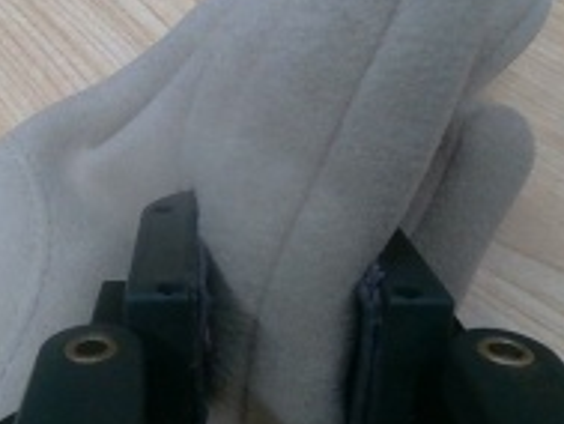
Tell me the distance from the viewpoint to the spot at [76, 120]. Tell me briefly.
13.6 cm or so.

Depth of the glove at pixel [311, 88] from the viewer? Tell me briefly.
I'd say 8.4 cm.

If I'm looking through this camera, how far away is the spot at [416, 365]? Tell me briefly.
Roughly 7.8 cm.

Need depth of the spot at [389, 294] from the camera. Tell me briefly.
7.7 cm, roughly.

